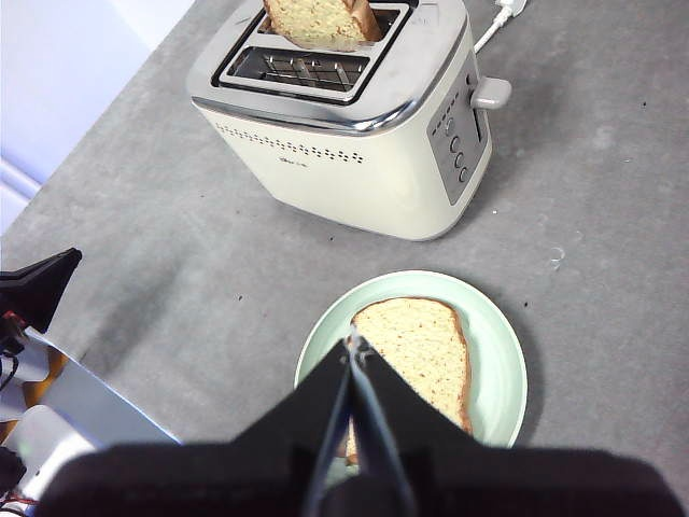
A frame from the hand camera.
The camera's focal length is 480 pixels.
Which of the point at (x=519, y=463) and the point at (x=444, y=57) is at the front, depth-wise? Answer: The point at (x=519, y=463).
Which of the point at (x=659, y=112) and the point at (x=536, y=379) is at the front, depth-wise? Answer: The point at (x=536, y=379).
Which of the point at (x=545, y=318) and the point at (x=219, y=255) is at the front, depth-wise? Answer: The point at (x=545, y=318).
